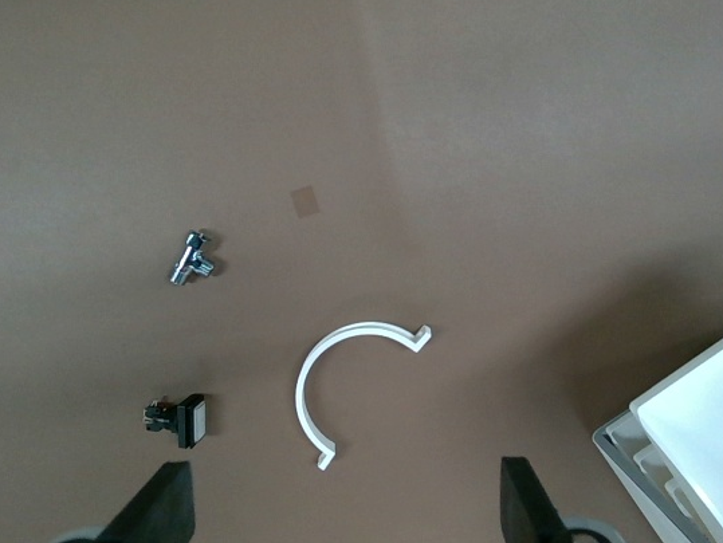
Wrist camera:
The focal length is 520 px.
Estimate how far the spot at (718, 381) lies from the spot at (156, 156) in the physical scene. -> Around 54.2 cm.
Is the spot at (333, 461) further away from the camera than the spot at (718, 381)? Answer yes or no. -> Yes.
Say the depth of the spot at (506, 196). -> Around 55.8 cm.
From where this photo was taken, how far away is the spot at (156, 156)? -> Around 54.1 cm.
If I'm looking through this camera, how far away is the spot at (252, 432)? -> Around 58.9 cm.
From the spot at (307, 184), how far is the spot at (333, 461)? -> Around 31.5 cm.
